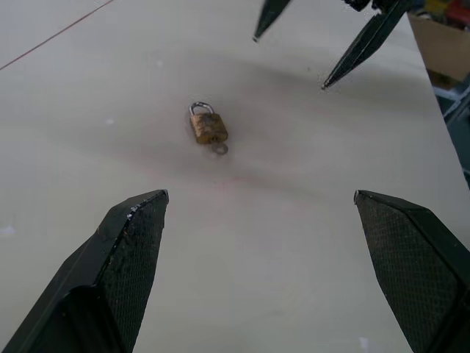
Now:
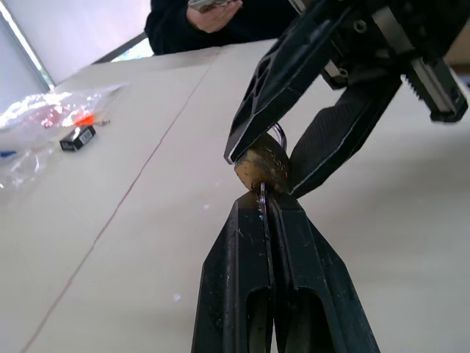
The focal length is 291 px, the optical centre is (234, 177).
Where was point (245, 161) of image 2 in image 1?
moved
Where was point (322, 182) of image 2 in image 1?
moved
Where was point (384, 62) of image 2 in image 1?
moved
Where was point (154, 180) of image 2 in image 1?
[108, 24]
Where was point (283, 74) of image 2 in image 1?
moved
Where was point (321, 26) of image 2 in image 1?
moved
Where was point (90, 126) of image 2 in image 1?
out of view
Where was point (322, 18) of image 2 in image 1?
moved
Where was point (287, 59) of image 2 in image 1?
moved
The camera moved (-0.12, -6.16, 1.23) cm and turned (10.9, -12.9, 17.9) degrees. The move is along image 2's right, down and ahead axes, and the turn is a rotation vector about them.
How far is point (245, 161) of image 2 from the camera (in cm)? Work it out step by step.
Same point in image 1: it moved, so can't triangulate
Estimated depth ≈ 9.5 cm
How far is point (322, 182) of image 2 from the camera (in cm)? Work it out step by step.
Same point in image 1: it moved, so can't triangulate
Estimated depth ≈ 11.1 cm
